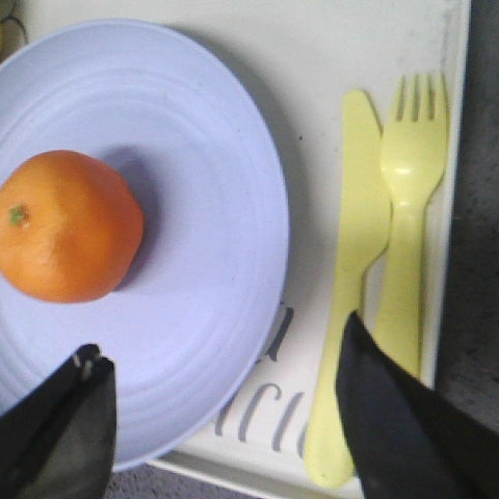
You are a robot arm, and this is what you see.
Query: Would the orange located at (66,217) have to move rightward in the picture to reach its centre?
Result: yes
Query: If the photo were rotated 180 degrees, which side would the plate located at (126,93) end up on, left or right?
Result: right
